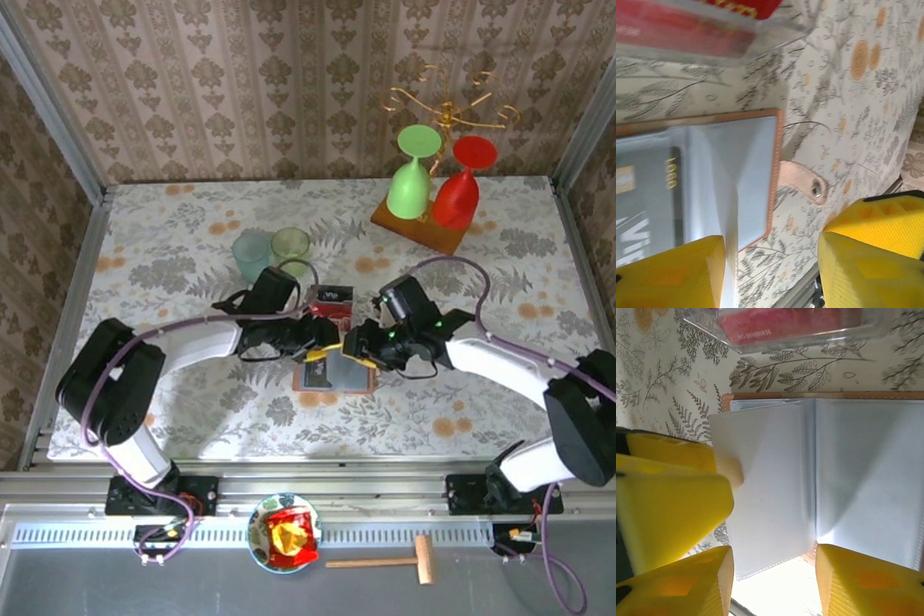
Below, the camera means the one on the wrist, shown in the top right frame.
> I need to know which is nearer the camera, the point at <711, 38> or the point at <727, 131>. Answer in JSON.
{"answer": "point at <711, 38>"}
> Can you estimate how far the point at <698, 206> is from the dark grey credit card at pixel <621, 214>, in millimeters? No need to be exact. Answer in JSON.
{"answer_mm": 40}
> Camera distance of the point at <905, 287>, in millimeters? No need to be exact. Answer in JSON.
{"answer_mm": 58}
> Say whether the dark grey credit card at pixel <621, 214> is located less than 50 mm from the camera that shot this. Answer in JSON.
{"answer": false}
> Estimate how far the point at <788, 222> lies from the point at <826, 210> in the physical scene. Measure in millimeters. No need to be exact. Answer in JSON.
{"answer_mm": 82}
